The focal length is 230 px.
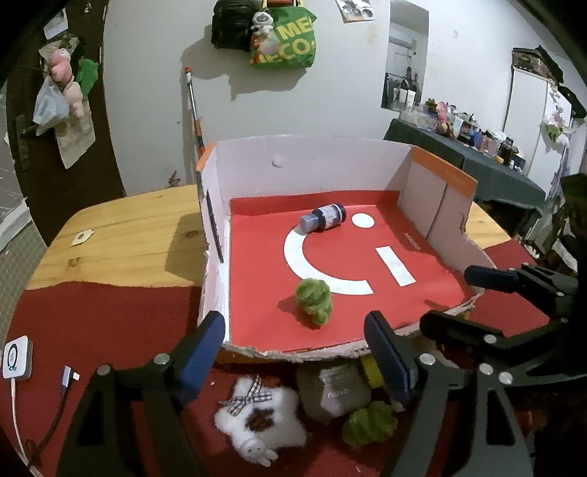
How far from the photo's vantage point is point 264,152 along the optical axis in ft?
0.78

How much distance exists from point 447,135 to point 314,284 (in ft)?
4.31

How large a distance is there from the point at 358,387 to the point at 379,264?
0.449 ft

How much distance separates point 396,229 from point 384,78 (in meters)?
1.22

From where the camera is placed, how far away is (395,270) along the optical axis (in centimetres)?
21.8

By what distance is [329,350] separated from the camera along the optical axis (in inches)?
5.83

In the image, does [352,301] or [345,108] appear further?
[345,108]

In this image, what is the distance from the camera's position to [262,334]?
0.16 meters

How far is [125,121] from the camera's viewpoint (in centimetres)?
88.9

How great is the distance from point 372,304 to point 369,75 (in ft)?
4.30

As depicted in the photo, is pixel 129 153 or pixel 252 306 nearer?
pixel 252 306

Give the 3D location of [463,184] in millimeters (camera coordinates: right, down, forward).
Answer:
(183, -76, 180)

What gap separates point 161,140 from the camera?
103.3 centimetres

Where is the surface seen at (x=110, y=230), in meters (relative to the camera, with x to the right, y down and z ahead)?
(-0.294, -0.040, 0.270)

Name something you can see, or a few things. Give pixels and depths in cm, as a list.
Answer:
- red-floored cardboard box (437, 184): 22.5 cm
- wooden table (121, 235): 26.2 cm
- white plush bunny (261, 418): 11.2 cm
- wall (282, 104): 100.9 cm
- dark blue bottle (325, 217): 25.2 cm
- grey pouch (332, 393): 12.1 cm

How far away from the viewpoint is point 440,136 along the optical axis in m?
0.88

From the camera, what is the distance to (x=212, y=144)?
20.4 centimetres

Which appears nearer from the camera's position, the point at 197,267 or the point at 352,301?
the point at 352,301
